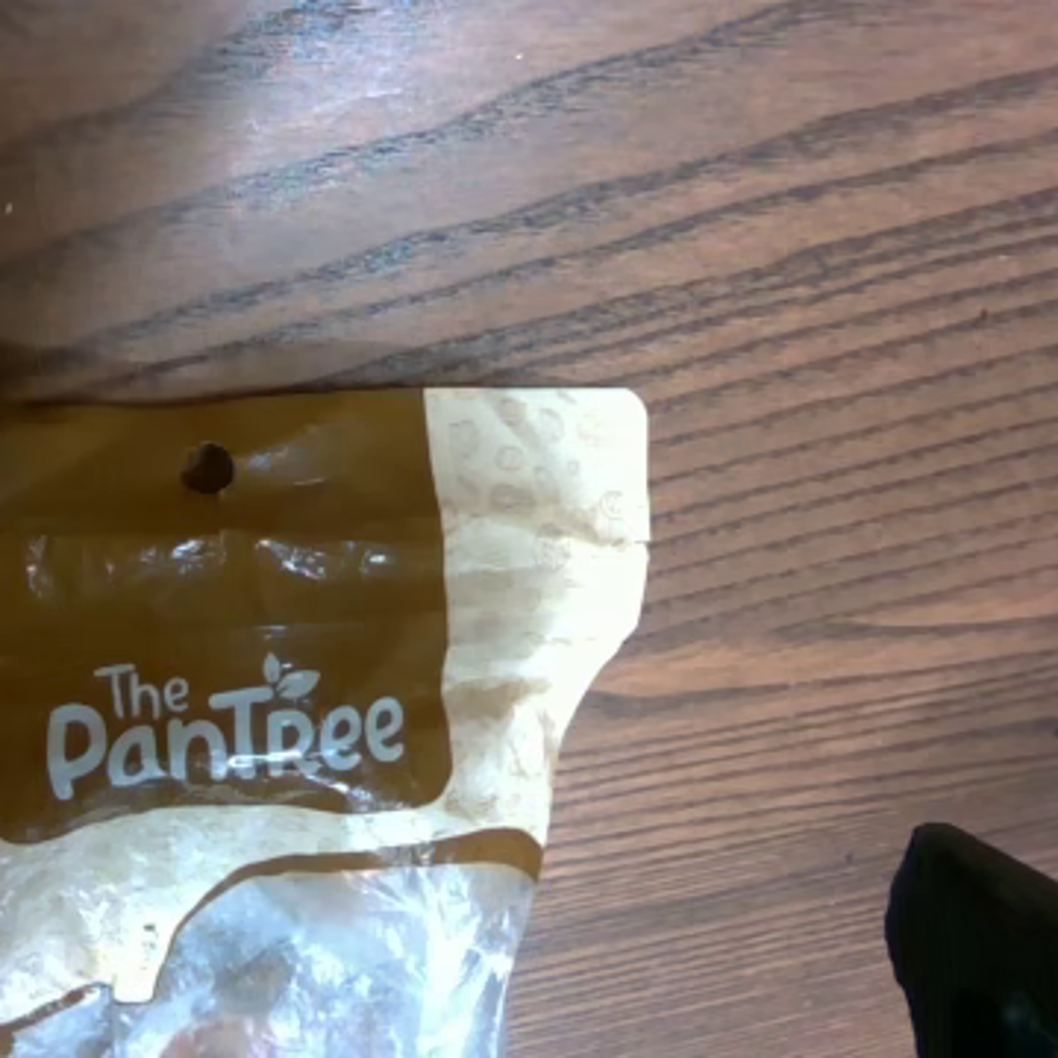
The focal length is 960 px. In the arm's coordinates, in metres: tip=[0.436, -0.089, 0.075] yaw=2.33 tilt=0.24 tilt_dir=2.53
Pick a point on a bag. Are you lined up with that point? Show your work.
Bag: at (210, 662)
Where the gripper would land: (328, 616)
Gap right in the image ≈ -0.018 m
Gap up in the image ≈ -0.005 m
Image right, in the arm's axes = (cos(yaw), sin(yaw)) = (cos(2.33), sin(2.33)) = (-0.688, 0.725)
Image up, in the arm's axes = (-sin(yaw), cos(yaw)) = (-0.725, -0.688)
Move = gap right · image right + gap up · image up = -0.018 · (-0.688, 0.725) + (-0.005) · (-0.725, -0.688) = (0.016, -0.010) m
Goal = tip + move = (0.436, -0.089) + (0.016, -0.010) = (0.452, -0.099) m
Length of the move = √(0.016² + (-0.010)²) = 0.019 m
Lined up (within 0.02 m)? 0.019 < 0.02, so yes
